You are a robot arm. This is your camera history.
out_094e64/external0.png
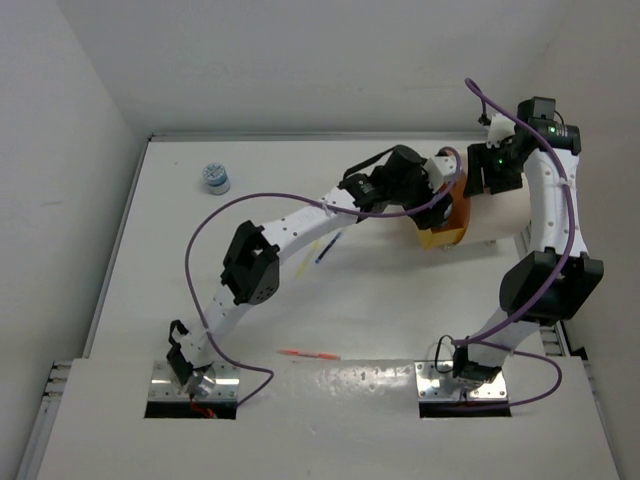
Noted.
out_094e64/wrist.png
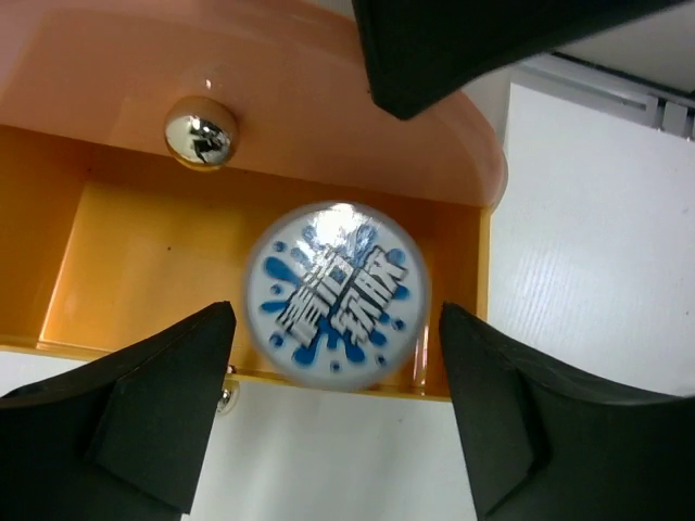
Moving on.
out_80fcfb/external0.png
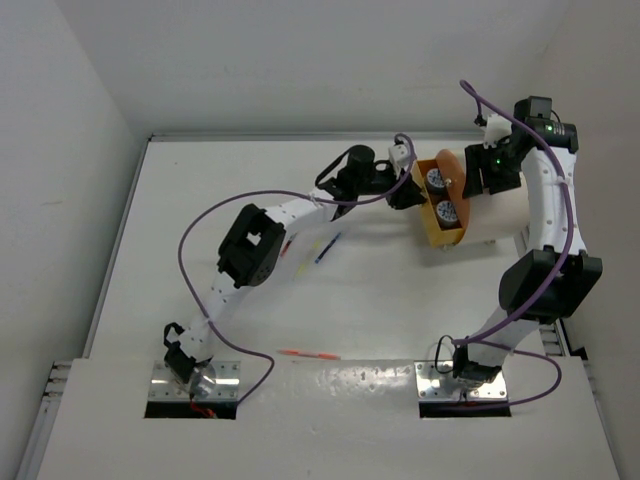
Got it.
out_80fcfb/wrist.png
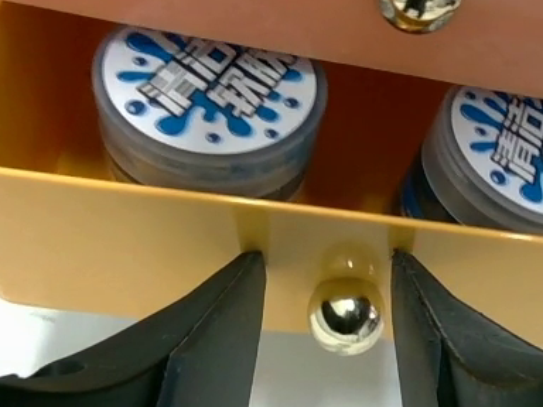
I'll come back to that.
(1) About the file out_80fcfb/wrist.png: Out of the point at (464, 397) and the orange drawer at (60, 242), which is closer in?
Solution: the point at (464, 397)
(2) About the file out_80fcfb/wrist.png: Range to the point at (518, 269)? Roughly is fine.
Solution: 6 inches
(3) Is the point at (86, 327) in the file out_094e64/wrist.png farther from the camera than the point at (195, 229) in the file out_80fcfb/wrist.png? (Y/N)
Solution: Y
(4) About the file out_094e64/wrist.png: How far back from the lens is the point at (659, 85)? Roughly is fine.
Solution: 17 inches
